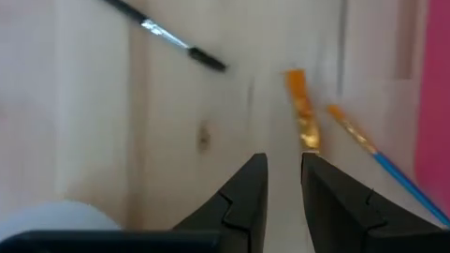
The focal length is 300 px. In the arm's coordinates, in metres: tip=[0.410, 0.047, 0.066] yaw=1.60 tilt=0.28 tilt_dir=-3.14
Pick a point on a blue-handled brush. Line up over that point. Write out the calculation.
Blue-handled brush: pixel (388, 167)
Spot straight below the gripper: (274, 134)
Gap right in the picture ≈ 0.070 m
Gap up in the picture ≈ -0.021 m
Picture right, in the arm's axes = (cos(yaw), sin(yaw)) = (cos(1.60), sin(1.60)) = (-0.029, 1.000)
Picture up, in the arm's axes = (-sin(yaw), cos(yaw)) = (-1.000, -0.029)
Move = gap right * picture right + gap up * picture up = 0.070 * (-0.029, 1.000) + (-0.021) * (-1.000, -0.029) = (0.019, 0.071) m
New position = tip + move = (0.410, 0.047) + (0.019, 0.071) = (0.429, 0.118) m
Distance to move = sqrt(0.019^2 + 0.071^2) = 0.073 m
Lined up to begin with (within 0.02 m)? 0.073 >= 0.02, so no
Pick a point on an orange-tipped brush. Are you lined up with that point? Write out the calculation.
Orange-tipped brush: pixel (302, 113)
Spot straight below the gripper: (274, 134)
Gap right in the picture ≈ 0.017 m
Gap up in the picture ≈ 0.012 m
Picture right, in the arm's axes = (cos(yaw), sin(yaw)) = (cos(1.60), sin(1.60)) = (-0.029, 1.000)
Picture up, in the arm's axes = (-sin(yaw), cos(yaw)) = (-1.000, -0.029)
Move = gap right * picture right + gap up * picture up = 0.017 * (-0.029, 1.000) + 0.012 * (-1.000, -0.029) = (-0.012, 0.017) m
New position = tip + move = (0.410, 0.047) + (-0.012, 0.017) = (0.398, 0.064) m
Distance to move = sqrt((-0.012)^2 + 0.017^2) = 0.021 m
Lined up (within 0.02 m)? 0.021 >= 0.02, so no
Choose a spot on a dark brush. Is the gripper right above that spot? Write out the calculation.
Dark brush: pixel (124, 7)
Spot straight below the gripper: (274, 134)
Gap right in the picture ≈ -0.088 m
Gap up in the picture ≈ 0.076 m
Picture right, in the arm's axes = (cos(yaw), sin(yaw)) = (cos(1.60), sin(1.60)) = (-0.029, 1.000)
Picture up, in the arm's axes = (-sin(yaw), cos(yaw)) = (-1.000, -0.029)
Move = gap right * picture right + gap up * picture up = -0.088 * (-0.029, 1.000) + 0.076 * (-1.000, -0.029) = (-0.073, -0.090) m
New position = tip + move = (0.410, 0.047) + (-0.073, -0.090) = (0.337, -0.043) m
Distance to move = sqrt((-0.073)^2 + (-0.090)^2) = 0.116 m
Lined up (within 0.02 m)? 0.116 >= 0.02, so no
